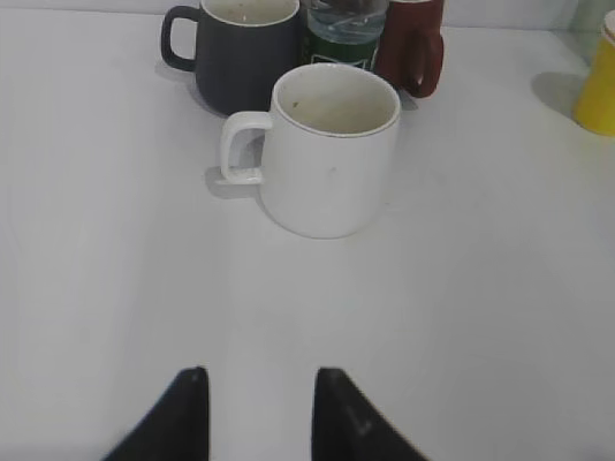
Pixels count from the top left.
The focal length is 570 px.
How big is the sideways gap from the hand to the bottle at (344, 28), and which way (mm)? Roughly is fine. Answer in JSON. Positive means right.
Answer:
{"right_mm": 67}
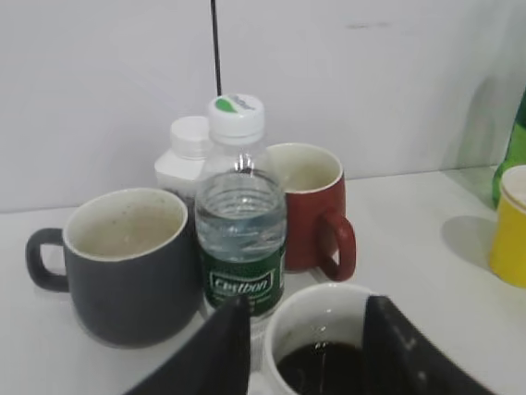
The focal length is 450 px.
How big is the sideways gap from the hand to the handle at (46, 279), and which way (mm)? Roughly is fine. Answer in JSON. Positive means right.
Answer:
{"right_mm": -187}
